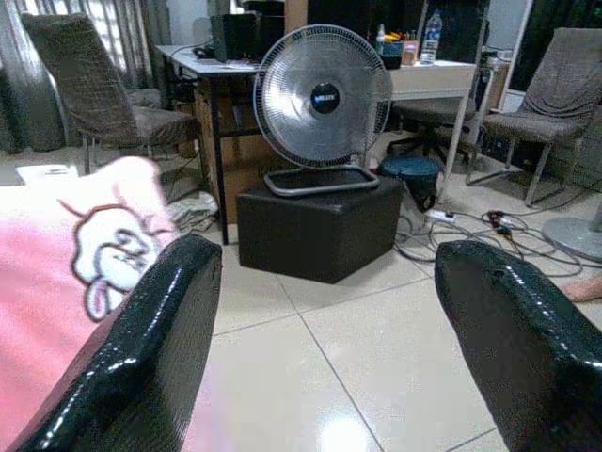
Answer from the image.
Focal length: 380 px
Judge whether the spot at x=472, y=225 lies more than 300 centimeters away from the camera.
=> no
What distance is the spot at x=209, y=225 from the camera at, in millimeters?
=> 1607 millimeters from the camera.
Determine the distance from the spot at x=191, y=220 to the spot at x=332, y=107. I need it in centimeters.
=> My estimate is 75.0 centimeters.
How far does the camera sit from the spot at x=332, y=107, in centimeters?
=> I'd estimate 118.1 centimeters.
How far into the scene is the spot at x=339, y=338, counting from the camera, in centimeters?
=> Estimated at 109.1 centimeters.
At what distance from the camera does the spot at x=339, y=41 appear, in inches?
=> Looks like 45.6 inches.
